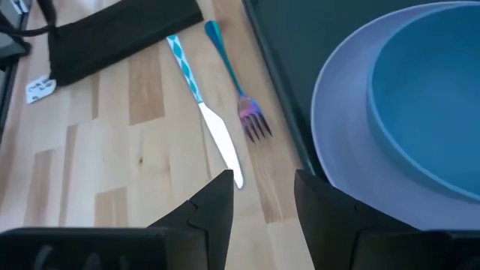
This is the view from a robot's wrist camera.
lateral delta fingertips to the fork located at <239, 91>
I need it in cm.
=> 1.2 cm left
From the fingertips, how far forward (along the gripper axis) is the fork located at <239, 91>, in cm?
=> 19.2 cm
